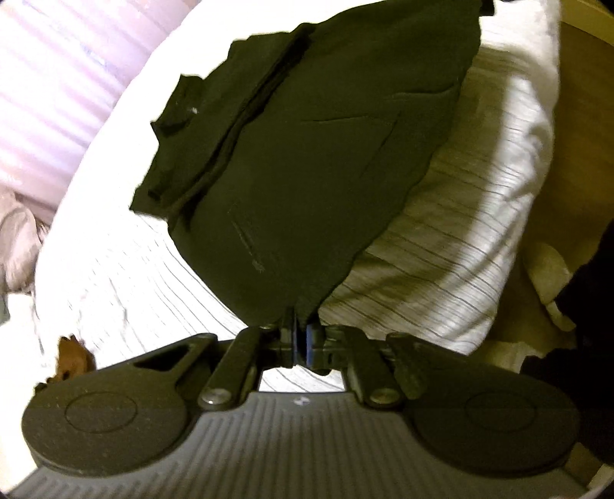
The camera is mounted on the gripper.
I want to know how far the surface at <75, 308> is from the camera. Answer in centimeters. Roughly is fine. 56 cm.
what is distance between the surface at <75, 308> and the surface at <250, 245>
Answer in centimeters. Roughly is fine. 61 cm.
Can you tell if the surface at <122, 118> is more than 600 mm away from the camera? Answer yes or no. Yes.
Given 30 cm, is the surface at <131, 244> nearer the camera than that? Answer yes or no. No.
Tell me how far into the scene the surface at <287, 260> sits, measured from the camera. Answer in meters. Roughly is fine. 0.30 m.
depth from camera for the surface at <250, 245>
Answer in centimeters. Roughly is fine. 33 cm.
